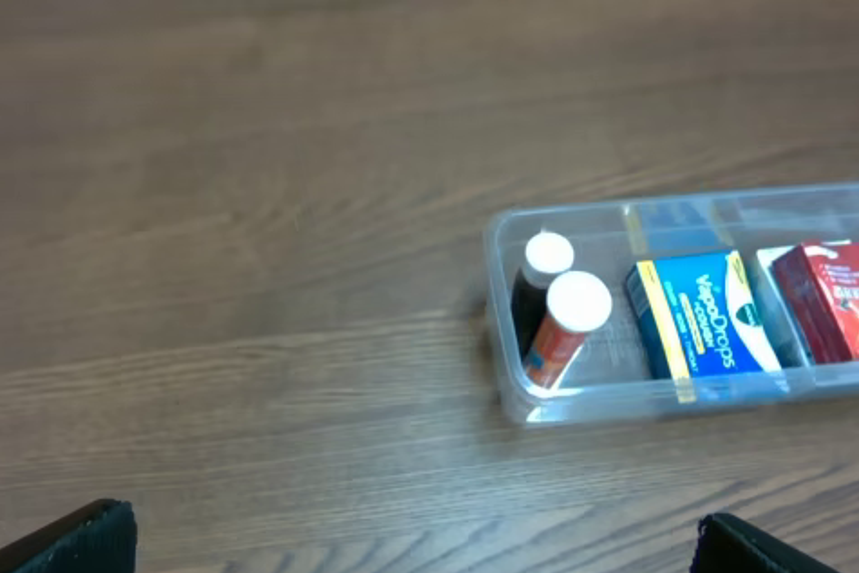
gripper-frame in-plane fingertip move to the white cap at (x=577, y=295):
Right: 8.9 centimeters and down: 5.3 centimeters.
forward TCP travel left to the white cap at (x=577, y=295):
22.3 centimeters.
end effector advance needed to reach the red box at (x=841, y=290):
28.9 centimeters.
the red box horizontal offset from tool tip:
Right: 28.6 centimeters.
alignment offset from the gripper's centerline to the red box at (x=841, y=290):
Right: 28.6 centimeters and down: 7.6 centimeters.
